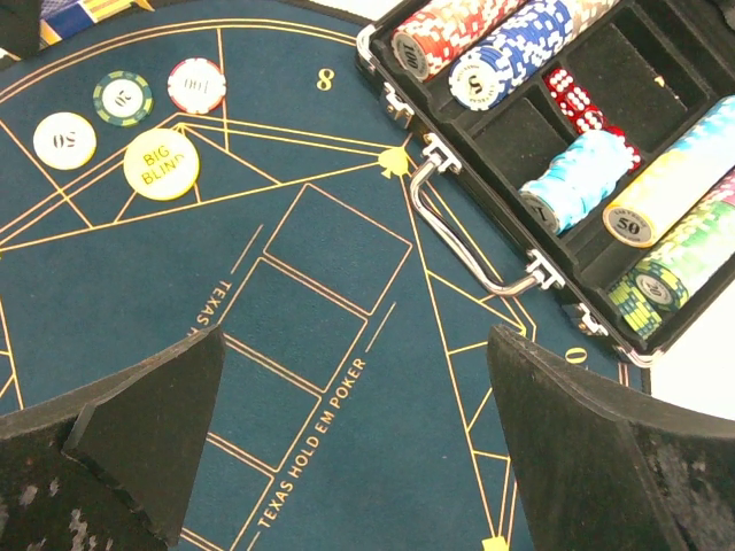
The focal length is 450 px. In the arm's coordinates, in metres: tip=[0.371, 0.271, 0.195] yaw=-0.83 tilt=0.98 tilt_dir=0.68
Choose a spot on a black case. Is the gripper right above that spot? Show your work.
Black case: at (649, 40)
Where the gripper would land: (343, 333)
Error right in the image ~ 0.234 m
Error up in the image ~ 0.217 m
Image right, in the arm's axes = (cos(yaw), sin(yaw)) = (cos(-0.83), sin(-0.83)) = (0.675, -0.738)
Image up, in the arm's axes = (-sin(yaw), cos(yaw)) = (0.738, 0.675)
Move = error right * image right + error up * image up = 0.234 * (0.675, -0.738) + 0.217 * (0.738, 0.675) = (0.318, -0.026) m
New position = tip + move = (0.371, 0.271) + (0.318, -0.026) = (0.689, 0.245) m
Distance to move = sqrt(0.318**2 + (-0.026)**2) = 0.319 m
Lined up (within 0.02 m)? 0.319 >= 0.02, so no
